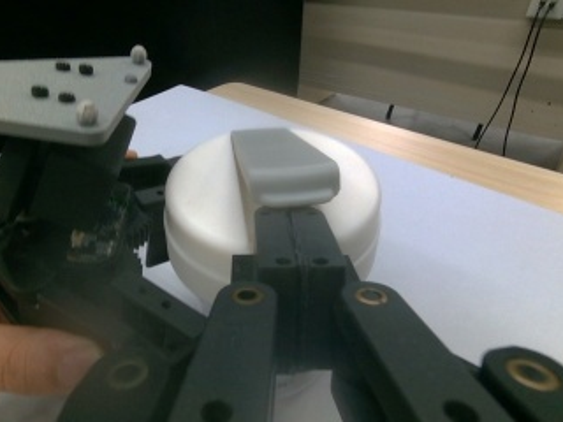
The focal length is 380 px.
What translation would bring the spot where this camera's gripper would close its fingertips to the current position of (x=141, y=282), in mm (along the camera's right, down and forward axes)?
(-48, 18, 15)

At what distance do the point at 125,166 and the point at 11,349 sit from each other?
0.088 m

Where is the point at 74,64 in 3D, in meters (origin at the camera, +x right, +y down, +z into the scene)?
(-0.069, -0.049, 0.122)

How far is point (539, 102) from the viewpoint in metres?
1.263

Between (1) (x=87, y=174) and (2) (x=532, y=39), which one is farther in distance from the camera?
(2) (x=532, y=39)

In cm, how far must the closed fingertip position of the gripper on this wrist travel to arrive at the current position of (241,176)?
2.1

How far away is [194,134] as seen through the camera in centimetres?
42.6

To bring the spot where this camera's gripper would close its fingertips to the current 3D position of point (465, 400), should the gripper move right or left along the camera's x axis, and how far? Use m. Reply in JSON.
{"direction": "right", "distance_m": 0.023}

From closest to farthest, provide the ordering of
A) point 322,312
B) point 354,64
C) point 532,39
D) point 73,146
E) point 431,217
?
1. point 322,312
2. point 73,146
3. point 431,217
4. point 532,39
5. point 354,64

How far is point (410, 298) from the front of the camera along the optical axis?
0.793ft

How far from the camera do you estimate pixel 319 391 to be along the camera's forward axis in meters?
0.194

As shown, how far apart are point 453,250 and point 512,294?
1.75 inches

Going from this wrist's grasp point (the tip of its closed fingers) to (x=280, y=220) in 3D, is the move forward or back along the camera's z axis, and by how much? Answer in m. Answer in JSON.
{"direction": "back", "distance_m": 0.018}

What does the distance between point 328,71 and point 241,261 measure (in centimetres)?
162.2

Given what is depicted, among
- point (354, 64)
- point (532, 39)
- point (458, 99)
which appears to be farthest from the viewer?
point (354, 64)

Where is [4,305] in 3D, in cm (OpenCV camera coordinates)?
(-9.8, 3.3, 12.7)

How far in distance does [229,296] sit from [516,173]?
402 mm

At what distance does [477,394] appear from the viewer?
0.050 meters

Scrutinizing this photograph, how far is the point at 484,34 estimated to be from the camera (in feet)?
4.058

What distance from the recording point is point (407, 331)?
0.062 m

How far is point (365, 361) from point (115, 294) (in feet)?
0.296

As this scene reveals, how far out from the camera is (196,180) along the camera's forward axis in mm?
136

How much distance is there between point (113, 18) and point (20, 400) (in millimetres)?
838

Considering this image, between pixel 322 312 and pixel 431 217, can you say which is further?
pixel 431 217

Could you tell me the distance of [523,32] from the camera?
1.185 metres

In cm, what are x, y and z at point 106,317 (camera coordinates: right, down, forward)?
(-5.4, 3.3, 11.4)

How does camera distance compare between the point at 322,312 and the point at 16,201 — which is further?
the point at 16,201
